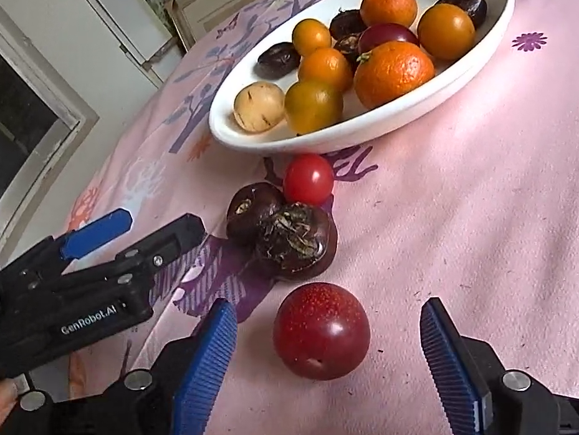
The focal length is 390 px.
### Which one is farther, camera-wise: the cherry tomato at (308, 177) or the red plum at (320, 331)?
The cherry tomato.

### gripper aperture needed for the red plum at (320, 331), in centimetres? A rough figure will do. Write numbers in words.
Four centimetres.

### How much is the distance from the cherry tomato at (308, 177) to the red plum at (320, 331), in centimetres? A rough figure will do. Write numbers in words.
Ten centimetres.

